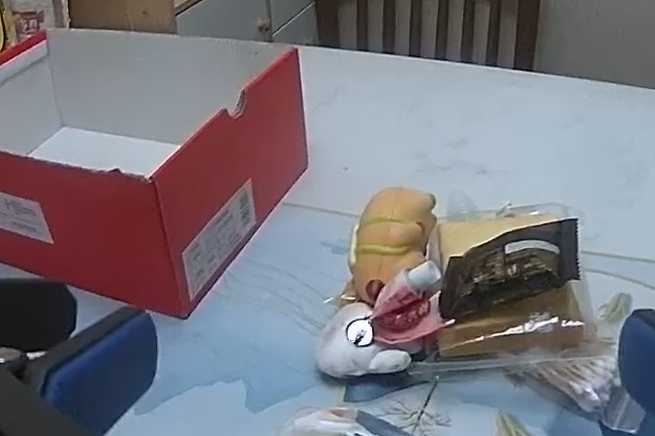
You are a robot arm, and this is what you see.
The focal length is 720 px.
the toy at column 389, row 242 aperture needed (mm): 45
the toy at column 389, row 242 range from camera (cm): 42.3
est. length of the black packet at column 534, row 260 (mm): 80
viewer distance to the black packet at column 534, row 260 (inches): 14.6
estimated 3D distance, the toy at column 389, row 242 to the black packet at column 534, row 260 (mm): 92
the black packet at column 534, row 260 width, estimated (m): 0.037
